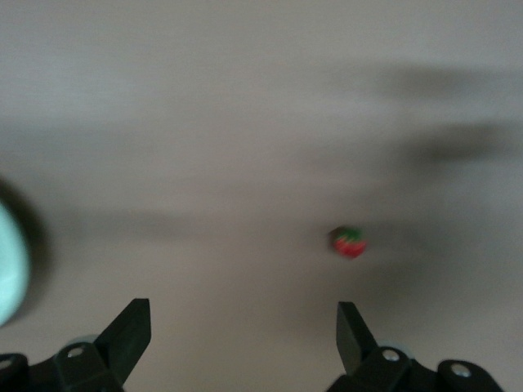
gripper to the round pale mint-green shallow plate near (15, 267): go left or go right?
Left, as far as I can tell.
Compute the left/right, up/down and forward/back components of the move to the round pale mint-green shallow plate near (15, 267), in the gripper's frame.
Move 25.1 cm to the left, 2.4 cm down and 16.3 cm forward.
